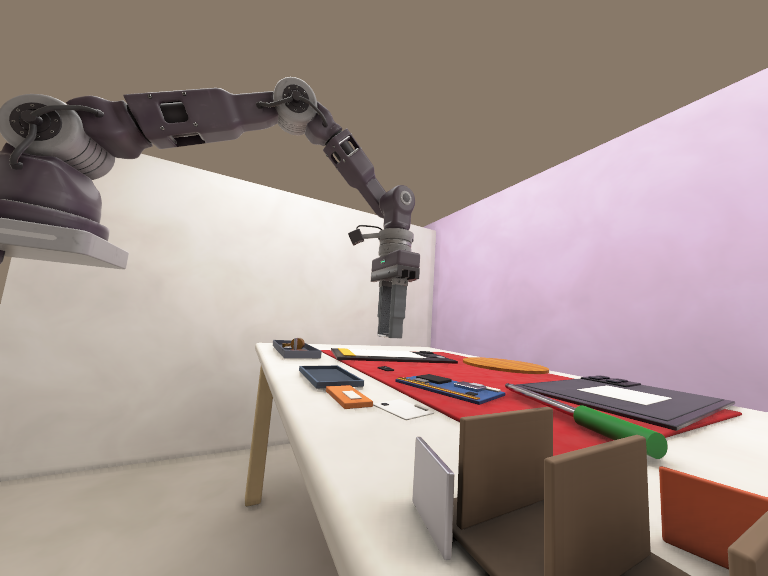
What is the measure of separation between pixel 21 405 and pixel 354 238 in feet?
6.812

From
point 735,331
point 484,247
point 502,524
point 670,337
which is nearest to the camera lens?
point 502,524

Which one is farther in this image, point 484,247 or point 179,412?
point 484,247

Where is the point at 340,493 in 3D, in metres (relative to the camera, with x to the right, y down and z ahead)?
(-0.039, 0.184, 0.248)

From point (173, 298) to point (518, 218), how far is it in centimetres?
226.9

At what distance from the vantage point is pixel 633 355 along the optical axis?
1239mm

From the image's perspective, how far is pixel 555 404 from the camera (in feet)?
1.649

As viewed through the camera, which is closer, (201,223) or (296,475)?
(296,475)

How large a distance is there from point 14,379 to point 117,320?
0.467m

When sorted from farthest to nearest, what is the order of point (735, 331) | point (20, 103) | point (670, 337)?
point (670, 337)
point (735, 331)
point (20, 103)

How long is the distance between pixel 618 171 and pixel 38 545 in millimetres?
2884

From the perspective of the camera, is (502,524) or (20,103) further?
(20,103)

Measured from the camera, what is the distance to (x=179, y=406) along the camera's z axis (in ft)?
5.473

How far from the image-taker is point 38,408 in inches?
55.34

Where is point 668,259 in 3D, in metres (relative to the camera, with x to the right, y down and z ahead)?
(1.210, -0.121, 1.174)

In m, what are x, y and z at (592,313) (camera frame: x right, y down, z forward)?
(1.060, 0.130, 1.403)

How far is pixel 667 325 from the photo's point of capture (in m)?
1.152

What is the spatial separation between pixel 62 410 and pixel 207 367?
65.5cm

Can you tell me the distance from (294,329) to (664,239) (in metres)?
2.096

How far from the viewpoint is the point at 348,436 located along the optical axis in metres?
0.368

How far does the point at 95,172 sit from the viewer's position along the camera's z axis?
423 mm

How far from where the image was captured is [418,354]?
1.235 m

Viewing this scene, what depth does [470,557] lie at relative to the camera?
18.8 cm
